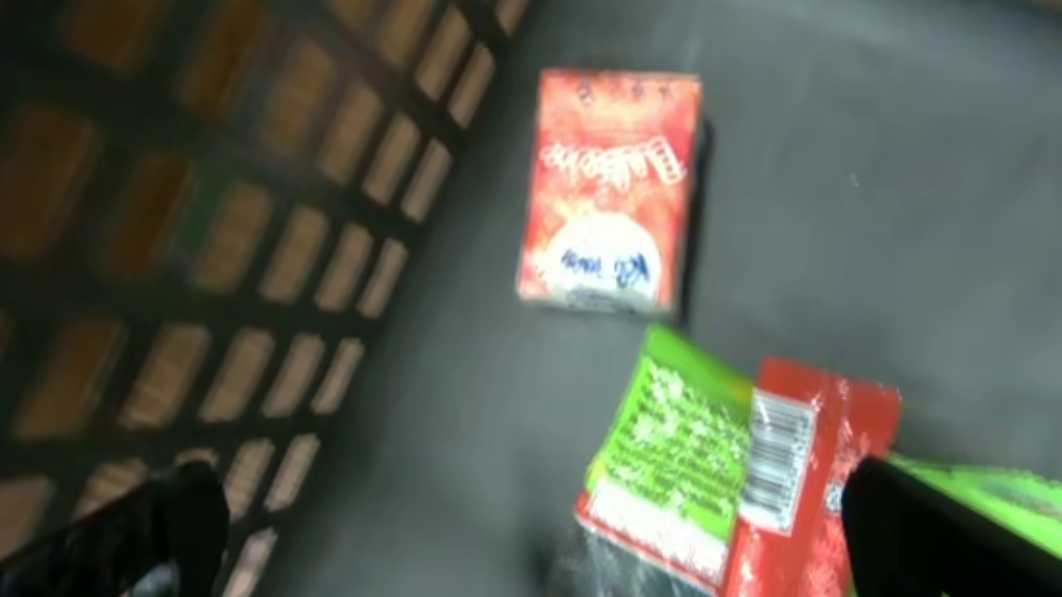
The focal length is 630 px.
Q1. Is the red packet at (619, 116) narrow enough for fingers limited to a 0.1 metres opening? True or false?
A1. true

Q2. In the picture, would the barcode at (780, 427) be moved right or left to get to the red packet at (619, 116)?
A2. left

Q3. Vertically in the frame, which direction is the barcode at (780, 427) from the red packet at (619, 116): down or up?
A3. down

